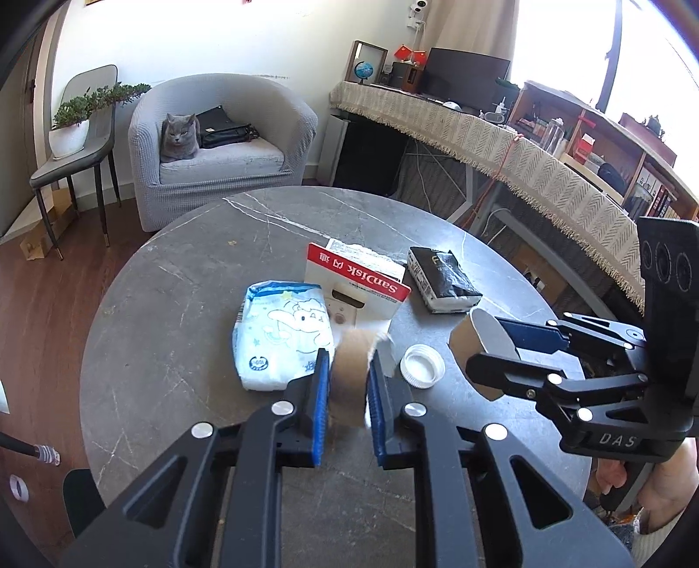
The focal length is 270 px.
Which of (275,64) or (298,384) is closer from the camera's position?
(298,384)

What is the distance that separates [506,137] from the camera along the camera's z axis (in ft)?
2.12

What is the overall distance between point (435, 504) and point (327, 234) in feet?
0.84

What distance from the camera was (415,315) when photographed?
0.22 metres

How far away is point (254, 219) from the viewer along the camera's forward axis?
0.26m

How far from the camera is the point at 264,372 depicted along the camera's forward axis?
0.13 metres

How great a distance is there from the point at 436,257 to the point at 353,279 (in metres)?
0.10

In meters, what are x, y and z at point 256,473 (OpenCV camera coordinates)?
(-0.022, 0.044, 0.050)

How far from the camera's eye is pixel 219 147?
847mm

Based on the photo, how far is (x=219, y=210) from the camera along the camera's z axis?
262 mm

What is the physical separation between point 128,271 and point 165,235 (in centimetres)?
5.7

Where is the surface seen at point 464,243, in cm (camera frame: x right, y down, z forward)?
(16.4, -6.4, 34.6)

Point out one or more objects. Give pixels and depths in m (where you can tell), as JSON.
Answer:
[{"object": "round marble table", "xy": [174, 306], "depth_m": 0.165}, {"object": "grey armchair", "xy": [226, 161], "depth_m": 0.793}, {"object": "torn SanDisk card package", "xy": [358, 284], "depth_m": 0.188}, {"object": "potted plant", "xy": [74, 122]}, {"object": "grey cat", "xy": [178, 136], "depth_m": 0.624}, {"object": "cloth-covered desk", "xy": [502, 139], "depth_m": 0.660}]

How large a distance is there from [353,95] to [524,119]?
2.975 ft

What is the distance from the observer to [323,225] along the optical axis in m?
0.29

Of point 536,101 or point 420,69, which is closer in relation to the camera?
point 536,101

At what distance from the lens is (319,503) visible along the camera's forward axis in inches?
4.04

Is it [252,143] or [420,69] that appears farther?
[420,69]
